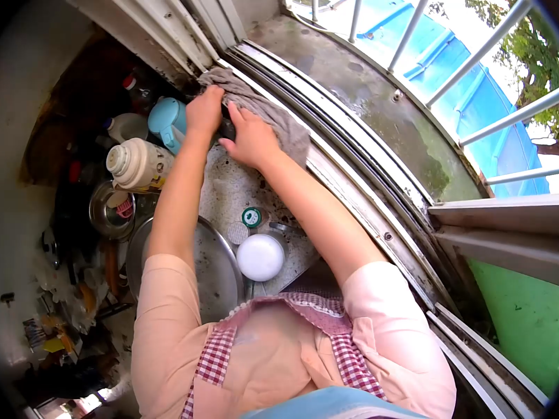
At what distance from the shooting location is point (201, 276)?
584 mm

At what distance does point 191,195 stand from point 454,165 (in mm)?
558

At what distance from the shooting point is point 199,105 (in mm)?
354

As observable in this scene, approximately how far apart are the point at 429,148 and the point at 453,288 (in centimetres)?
33.1

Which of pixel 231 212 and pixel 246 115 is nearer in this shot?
pixel 246 115

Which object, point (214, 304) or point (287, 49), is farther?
point (214, 304)

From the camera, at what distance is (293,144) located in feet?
1.152

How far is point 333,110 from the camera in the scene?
0.390 meters

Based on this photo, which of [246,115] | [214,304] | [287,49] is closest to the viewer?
[246,115]

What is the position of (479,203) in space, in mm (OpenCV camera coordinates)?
(330, -12, 237)

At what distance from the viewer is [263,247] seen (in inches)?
17.59

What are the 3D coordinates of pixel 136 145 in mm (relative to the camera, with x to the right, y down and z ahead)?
(-303, -137, 368)

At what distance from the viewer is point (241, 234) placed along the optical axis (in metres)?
0.531

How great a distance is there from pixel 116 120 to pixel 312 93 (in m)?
0.494

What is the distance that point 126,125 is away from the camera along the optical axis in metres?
0.444

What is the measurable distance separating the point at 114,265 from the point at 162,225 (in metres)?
0.721

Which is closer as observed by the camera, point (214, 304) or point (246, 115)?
point (246, 115)

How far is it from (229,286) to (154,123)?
0.488m

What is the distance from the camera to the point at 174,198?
286 mm

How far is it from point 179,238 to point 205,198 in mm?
382

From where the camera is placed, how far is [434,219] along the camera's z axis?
360 millimetres

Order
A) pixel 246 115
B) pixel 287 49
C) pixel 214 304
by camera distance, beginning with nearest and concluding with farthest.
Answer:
pixel 246 115
pixel 287 49
pixel 214 304

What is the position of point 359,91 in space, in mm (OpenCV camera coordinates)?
(177, -262, 400)
